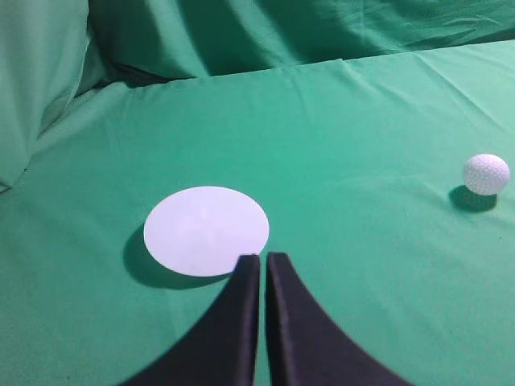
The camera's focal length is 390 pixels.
Q1. If a robot planned a grasp for the round white plate near <199, 229> assuming it was the size of the ball, would it overestimate or underestimate the object's width?
[a] underestimate
[b] overestimate
A1. [a]

Q2. Would the test x < width / 2 evaluate to true for the ball?
[a] no
[b] yes
A2. [a]

Q3. If only a small saucer is free to put one down on, which would fit on it more easily, the ball or the round white plate near <199, 229>?
[a] the ball
[b] the round white plate
A3. [a]

